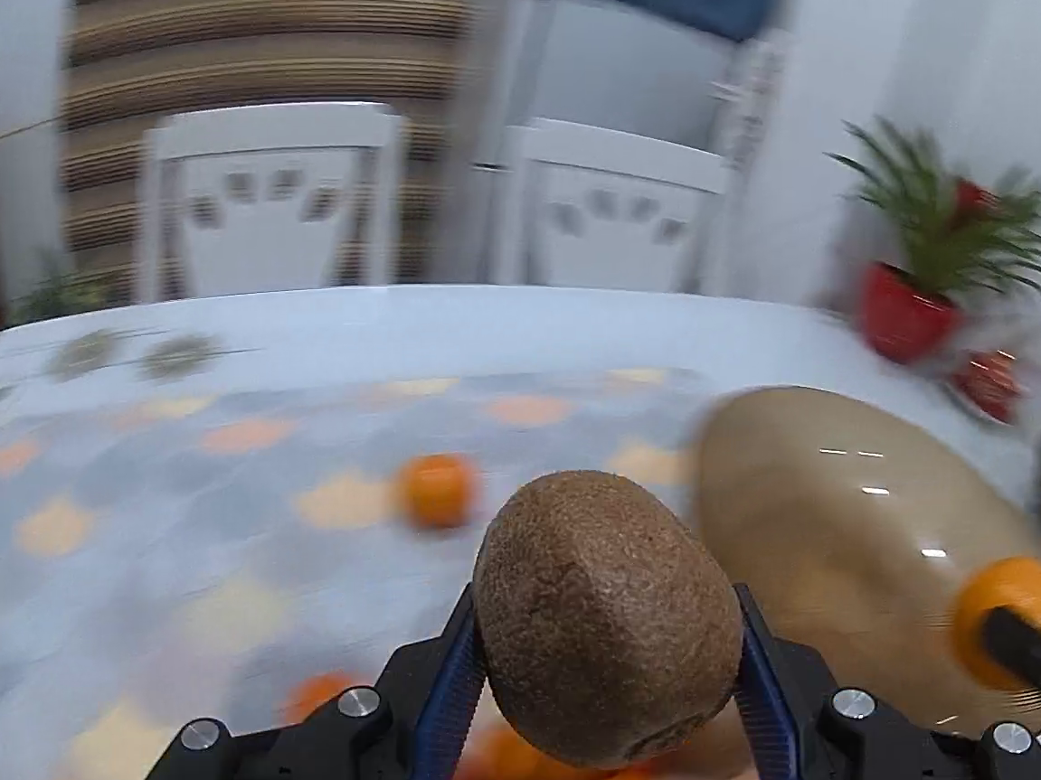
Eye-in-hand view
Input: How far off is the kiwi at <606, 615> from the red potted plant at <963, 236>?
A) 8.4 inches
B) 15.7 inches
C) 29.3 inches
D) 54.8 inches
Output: C
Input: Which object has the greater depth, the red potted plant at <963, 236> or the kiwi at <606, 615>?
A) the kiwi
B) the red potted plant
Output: B
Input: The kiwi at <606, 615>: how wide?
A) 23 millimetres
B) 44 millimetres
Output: B
